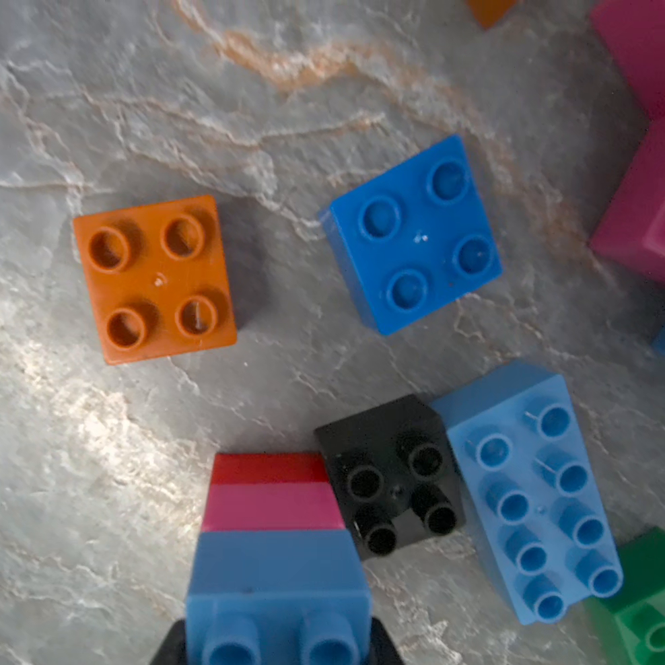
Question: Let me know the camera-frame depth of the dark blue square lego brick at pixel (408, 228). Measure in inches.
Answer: 4.0 inches

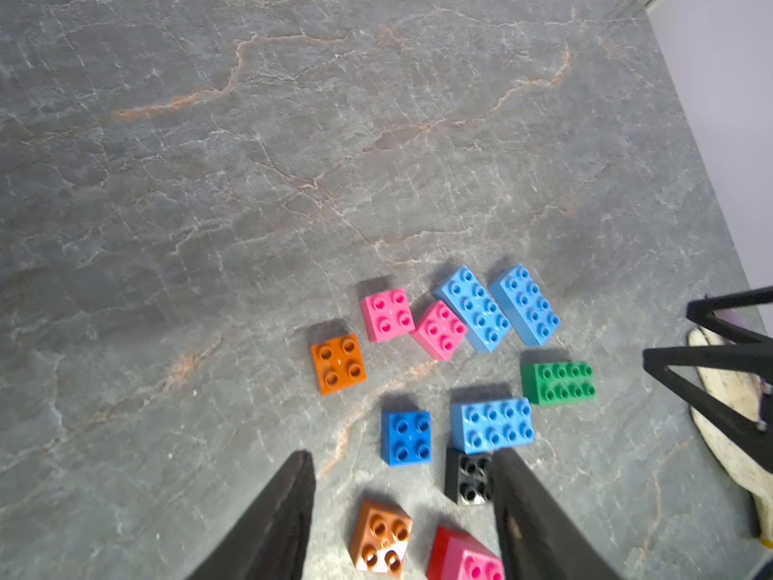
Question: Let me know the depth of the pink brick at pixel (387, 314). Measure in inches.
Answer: 9.7 inches

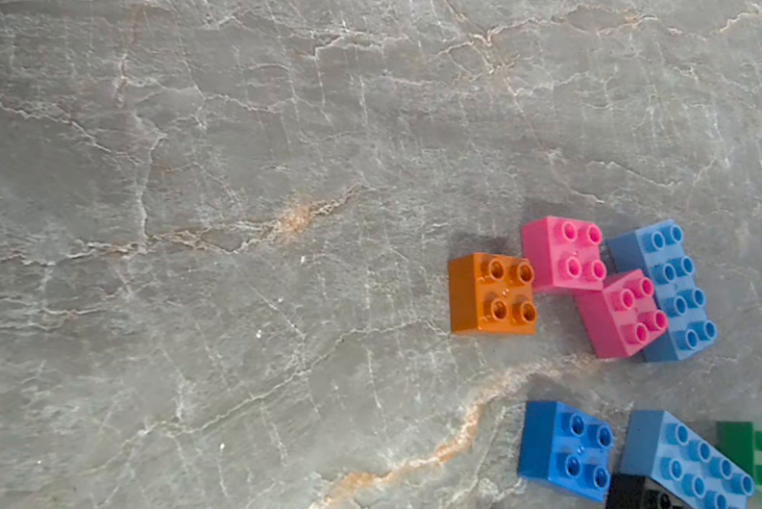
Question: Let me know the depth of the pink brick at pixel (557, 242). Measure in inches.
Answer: 12.1 inches

